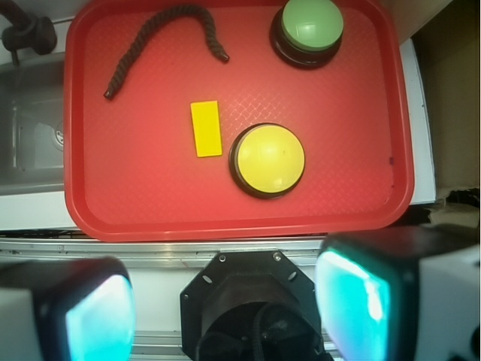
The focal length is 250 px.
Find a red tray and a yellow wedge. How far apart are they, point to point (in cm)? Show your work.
Red tray: pixel (98, 188), depth ≈ 28.6 cm
Yellow wedge: pixel (206, 128), depth ≈ 28.2 cm
Gap across the image ≈ 14.4 cm
Depth gap = 28.6 − 28.2 = 0.4 cm
Straight-line distance = √(gap across the image² + depth gap²) = √(14.4² + 0.4²) = 14.4 cm
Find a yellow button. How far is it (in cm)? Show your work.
Location: (267, 159)
Opposite edges: (236, 158), (304, 158)
Size in the image = 304 − 236 = 68 px
True size ≈ 7.4 cm
Depth = focal length × true size / size in the image = 250 × 7.4 / 68 = 27.2 cm
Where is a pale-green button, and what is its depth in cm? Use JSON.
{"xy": [307, 31], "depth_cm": 26.4}
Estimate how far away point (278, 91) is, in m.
0.296
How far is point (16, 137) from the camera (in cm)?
28.8
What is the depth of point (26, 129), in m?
0.289
